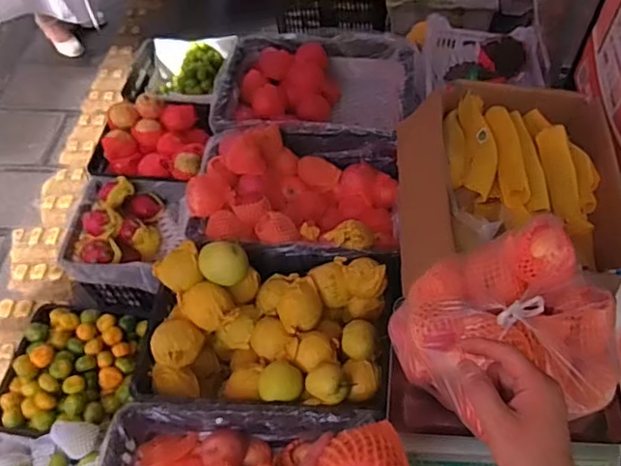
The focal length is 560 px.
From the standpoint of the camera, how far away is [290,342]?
1.098 meters

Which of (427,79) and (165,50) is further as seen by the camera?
(165,50)

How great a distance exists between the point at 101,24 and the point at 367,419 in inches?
88.92

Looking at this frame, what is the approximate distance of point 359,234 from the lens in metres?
1.157

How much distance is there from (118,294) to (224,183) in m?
0.766

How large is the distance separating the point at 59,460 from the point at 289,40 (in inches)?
45.63

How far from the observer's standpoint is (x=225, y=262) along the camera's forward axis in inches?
43.23

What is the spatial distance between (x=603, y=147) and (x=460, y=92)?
0.974 ft

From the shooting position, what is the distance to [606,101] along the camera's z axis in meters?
1.164

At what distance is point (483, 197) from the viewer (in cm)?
99.4

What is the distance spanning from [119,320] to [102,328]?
0.149 feet

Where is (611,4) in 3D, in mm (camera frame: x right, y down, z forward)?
(658, -497, 1179)

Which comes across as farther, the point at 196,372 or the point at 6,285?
the point at 6,285

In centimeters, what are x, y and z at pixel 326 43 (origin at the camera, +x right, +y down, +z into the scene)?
(5.1, -50.0, 154.2)

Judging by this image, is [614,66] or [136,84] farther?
[136,84]

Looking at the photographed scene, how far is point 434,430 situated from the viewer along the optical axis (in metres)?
0.750

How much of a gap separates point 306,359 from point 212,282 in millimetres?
238

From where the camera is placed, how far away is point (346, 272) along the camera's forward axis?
1092mm

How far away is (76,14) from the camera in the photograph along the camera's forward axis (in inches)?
98.31

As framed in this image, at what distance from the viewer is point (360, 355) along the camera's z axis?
3.383ft

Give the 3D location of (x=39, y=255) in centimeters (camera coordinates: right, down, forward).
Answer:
(-90.5, 8.6, 202.7)

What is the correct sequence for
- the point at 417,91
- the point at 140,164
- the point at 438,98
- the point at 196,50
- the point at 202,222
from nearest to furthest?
the point at 438,98 → the point at 202,222 → the point at 417,91 → the point at 140,164 → the point at 196,50

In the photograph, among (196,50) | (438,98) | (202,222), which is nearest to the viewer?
(438,98)
